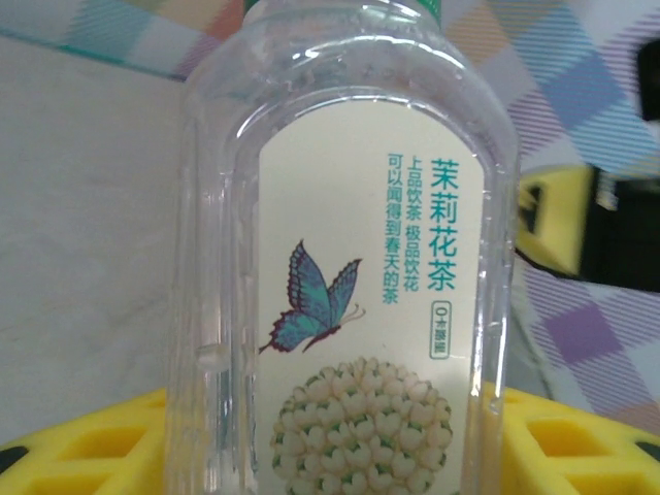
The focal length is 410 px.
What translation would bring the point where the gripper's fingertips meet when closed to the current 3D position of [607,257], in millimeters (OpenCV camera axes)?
(155, -31, 127)

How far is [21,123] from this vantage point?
0.413 meters

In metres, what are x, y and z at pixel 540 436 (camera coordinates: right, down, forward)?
(0.038, 0.033, 0.070)

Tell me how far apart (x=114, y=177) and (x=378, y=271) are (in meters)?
0.497

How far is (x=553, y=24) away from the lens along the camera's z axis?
24.74 inches

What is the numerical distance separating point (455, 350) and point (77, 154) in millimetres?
504

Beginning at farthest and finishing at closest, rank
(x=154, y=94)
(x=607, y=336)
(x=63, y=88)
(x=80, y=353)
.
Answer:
(x=607, y=336), (x=154, y=94), (x=63, y=88), (x=80, y=353)

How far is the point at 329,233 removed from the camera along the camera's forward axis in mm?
50

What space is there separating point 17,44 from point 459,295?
0.591m

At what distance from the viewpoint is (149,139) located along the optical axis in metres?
0.540

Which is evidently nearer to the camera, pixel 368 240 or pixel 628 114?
pixel 368 240

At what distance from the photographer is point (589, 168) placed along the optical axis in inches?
8.38

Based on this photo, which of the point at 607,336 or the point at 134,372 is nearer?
the point at 134,372

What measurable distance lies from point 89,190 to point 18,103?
0.366 feet

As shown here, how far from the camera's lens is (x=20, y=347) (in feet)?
1.061

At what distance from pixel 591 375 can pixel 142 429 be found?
0.798 metres

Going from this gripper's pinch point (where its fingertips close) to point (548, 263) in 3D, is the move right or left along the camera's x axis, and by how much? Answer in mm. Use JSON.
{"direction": "right", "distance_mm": 120}

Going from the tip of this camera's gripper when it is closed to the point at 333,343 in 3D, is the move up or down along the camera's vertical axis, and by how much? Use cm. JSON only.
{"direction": "up", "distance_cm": 2.4}

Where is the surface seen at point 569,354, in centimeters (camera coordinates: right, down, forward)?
(42.1, 18.1, 68.8)

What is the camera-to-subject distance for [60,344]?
0.345 meters

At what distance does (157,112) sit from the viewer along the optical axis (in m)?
0.577

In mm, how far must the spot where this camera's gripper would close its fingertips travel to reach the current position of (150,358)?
362

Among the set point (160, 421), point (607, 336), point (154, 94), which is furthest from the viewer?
point (607, 336)

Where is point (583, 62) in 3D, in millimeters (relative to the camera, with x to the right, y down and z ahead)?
(399, -287, 616)

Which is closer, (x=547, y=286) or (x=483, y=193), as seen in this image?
(x=483, y=193)

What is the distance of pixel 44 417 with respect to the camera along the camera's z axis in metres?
0.314

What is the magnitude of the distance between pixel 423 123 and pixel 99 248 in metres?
0.439
